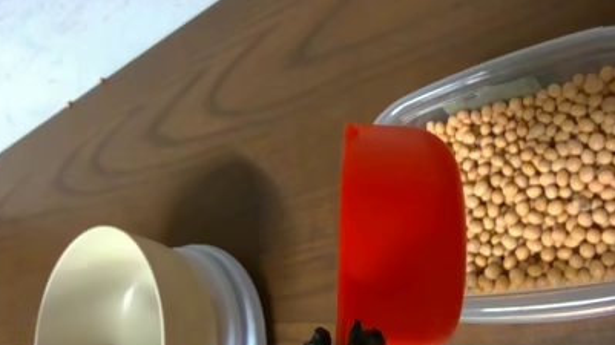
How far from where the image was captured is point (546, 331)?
260mm

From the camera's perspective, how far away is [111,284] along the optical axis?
0.414 m

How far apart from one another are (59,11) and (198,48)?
0.135 metres

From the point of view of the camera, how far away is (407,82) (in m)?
0.348

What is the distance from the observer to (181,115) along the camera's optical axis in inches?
19.86

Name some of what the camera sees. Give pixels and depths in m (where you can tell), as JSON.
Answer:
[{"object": "beans", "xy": [578, 170], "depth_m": 0.218}, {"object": "red scoop", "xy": [402, 239]}]

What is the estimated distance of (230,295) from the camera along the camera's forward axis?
1.206ft

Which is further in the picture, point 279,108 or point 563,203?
point 279,108

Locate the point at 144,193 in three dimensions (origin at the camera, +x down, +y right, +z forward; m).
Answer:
(0.023, -0.166, 0.518)

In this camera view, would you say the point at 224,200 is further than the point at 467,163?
Yes

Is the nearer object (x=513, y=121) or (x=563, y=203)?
(x=563, y=203)

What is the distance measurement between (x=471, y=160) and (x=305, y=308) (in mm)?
176

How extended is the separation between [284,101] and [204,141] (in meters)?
0.100

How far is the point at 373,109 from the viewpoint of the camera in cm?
36.1

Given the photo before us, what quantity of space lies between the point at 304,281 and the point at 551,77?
22.1cm

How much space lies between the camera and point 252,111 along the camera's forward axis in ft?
1.446

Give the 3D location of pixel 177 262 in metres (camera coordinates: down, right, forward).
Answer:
(0.064, -0.092, 0.354)

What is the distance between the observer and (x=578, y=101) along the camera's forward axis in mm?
225
